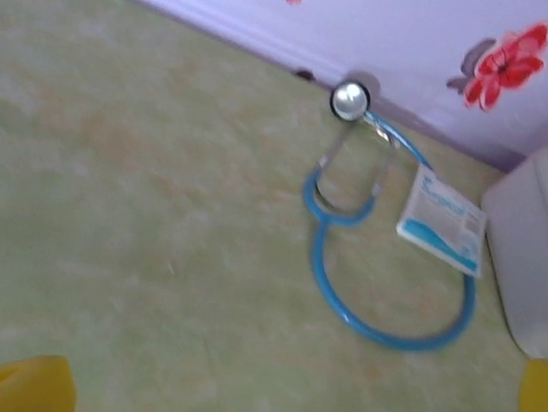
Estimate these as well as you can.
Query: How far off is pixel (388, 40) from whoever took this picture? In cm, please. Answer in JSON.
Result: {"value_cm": 50.4}
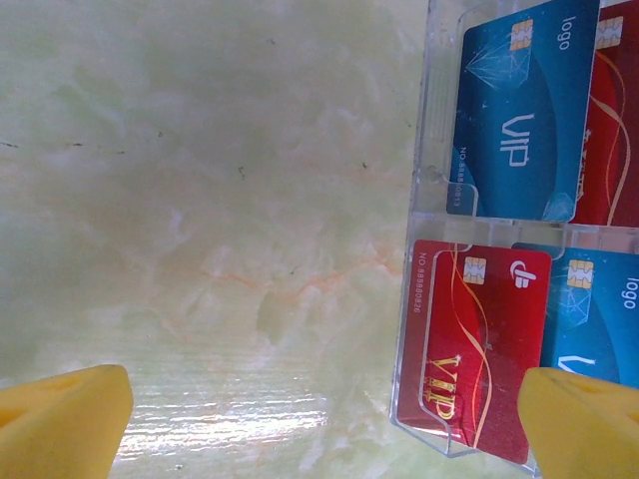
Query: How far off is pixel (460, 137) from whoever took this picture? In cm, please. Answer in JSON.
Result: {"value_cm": 18.0}
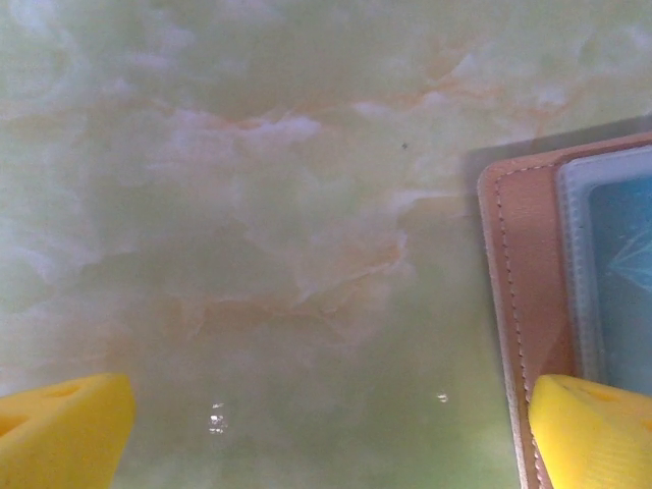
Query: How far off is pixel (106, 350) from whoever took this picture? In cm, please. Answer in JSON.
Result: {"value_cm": 9.8}
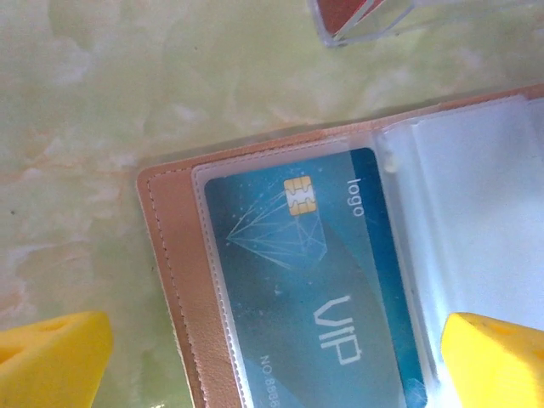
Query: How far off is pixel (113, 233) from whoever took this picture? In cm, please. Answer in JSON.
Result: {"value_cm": 10.2}
